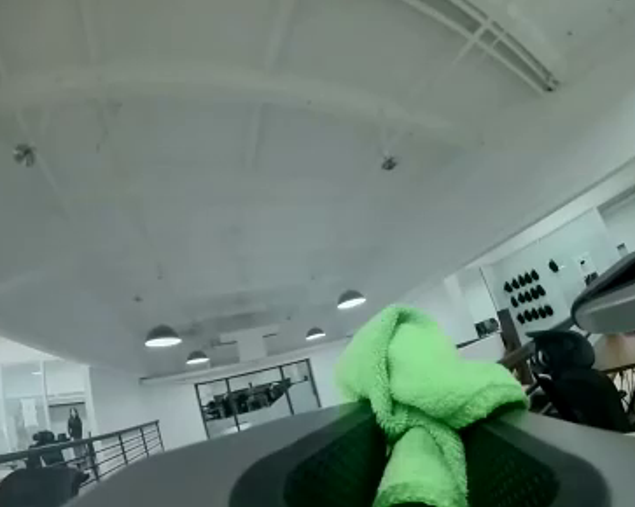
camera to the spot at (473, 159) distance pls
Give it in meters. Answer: About 3.29 metres.
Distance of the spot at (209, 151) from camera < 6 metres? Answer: Yes.
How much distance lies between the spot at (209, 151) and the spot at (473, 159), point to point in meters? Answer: About 3.47 metres.
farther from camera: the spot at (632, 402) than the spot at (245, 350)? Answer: No.
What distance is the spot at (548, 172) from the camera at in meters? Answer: About 2.28 metres.
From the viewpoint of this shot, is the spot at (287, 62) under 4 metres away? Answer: Yes.
